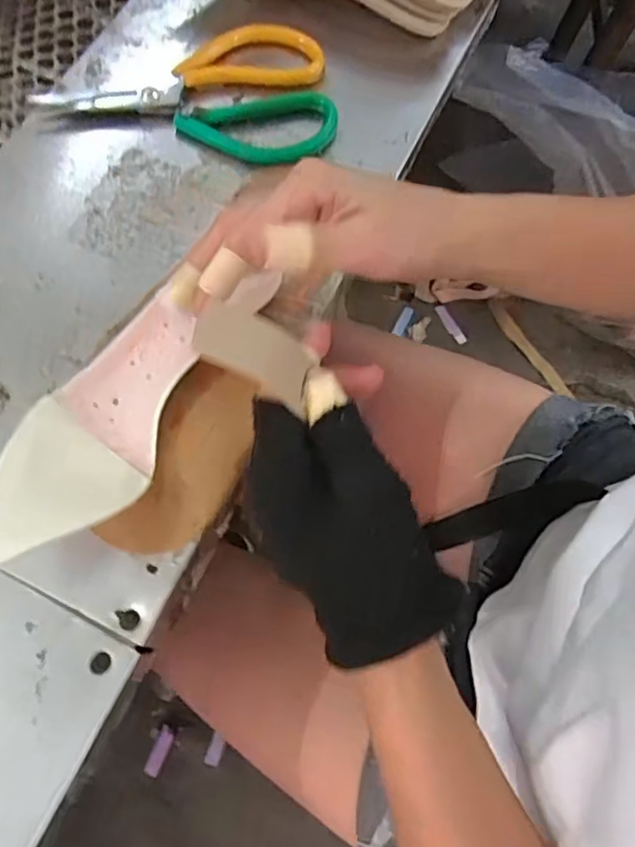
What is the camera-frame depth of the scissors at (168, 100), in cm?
41.7
